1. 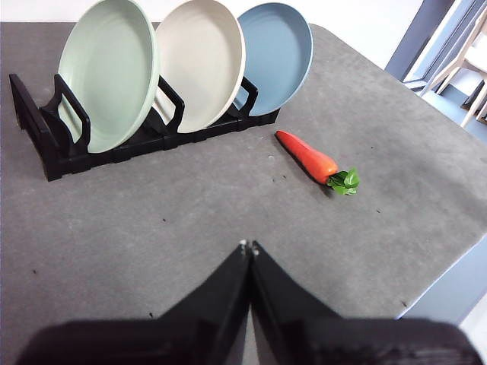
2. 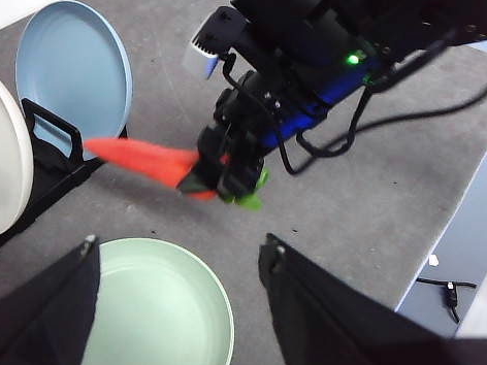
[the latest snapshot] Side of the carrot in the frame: left.
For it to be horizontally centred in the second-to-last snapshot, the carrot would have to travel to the left.
